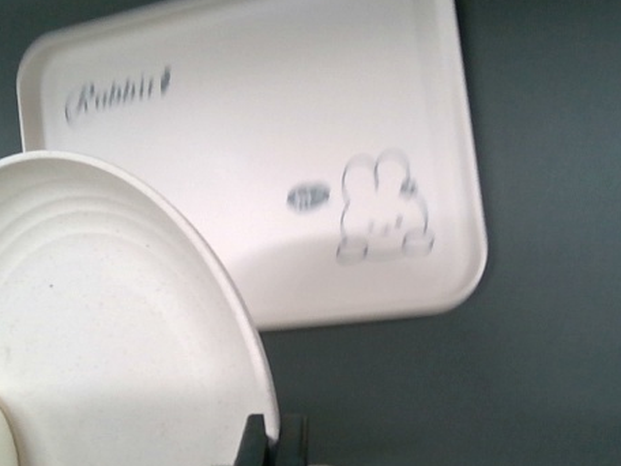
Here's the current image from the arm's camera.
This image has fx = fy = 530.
For this image, determine the depth of the spot at [527, 382]. Use centimeters. Tell me briefly. -> From the lens, the spot at [527, 382] is about 31.2 centimeters away.
For this image, determine the depth of the spot at [477, 412]. Use centimeters. Tell me briefly. -> From the lens, the spot at [477, 412] is about 31.6 centimeters away.
For this image, determine the depth of the spot at [55, 78]. Use centimeters. Tell me briefly. -> From the lens, the spot at [55, 78] is about 39.0 centimeters away.
For this image, determine the depth of the spot at [298, 236]. Use centimeters. Tell me briefly. -> From the lens, the spot at [298, 236] is about 34.4 centimeters away.
For this image, determine the depth of the spot at [151, 425]. Use centimeters. Tell me briefly. -> From the lens, the spot at [151, 425] is about 17.8 centimeters away.
For this image, determine the depth of the spot at [358, 147]. Use centimeters. Tell me briefly. -> From the lens, the spot at [358, 147] is about 34.0 centimeters away.
